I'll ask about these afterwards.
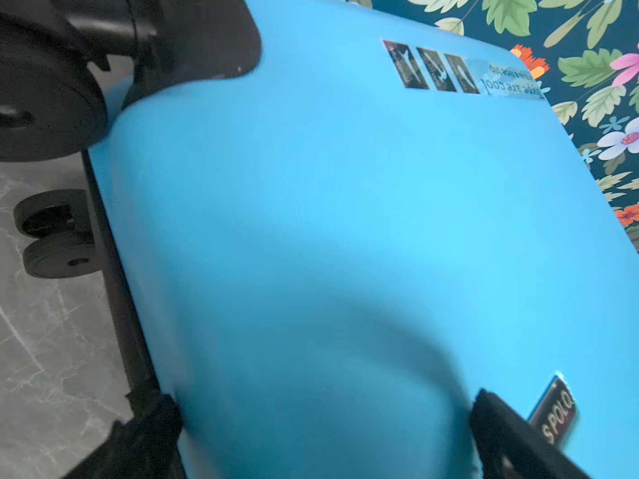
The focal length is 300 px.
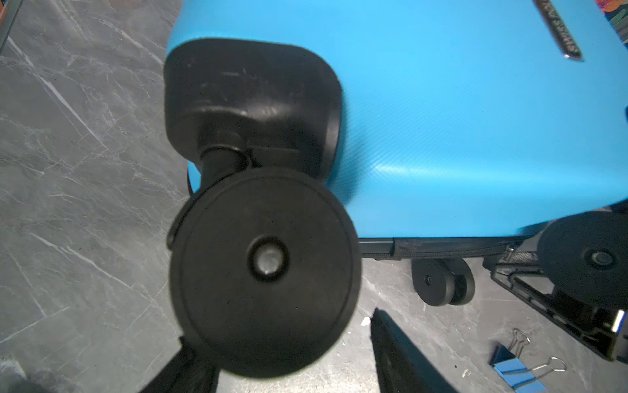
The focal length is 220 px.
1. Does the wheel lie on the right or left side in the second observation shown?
Right
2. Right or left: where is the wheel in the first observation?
Left
